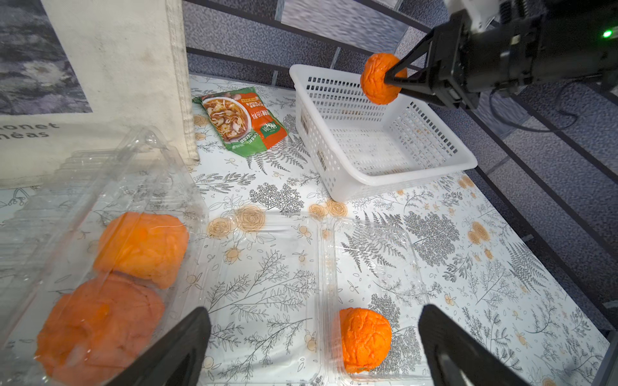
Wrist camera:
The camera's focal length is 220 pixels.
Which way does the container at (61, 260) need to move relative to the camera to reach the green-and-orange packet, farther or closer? farther
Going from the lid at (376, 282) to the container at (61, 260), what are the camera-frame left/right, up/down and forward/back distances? left: 0.227m, up: 0.090m and back: 0.203m
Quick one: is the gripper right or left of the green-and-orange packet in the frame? right
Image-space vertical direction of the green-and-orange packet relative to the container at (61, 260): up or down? up
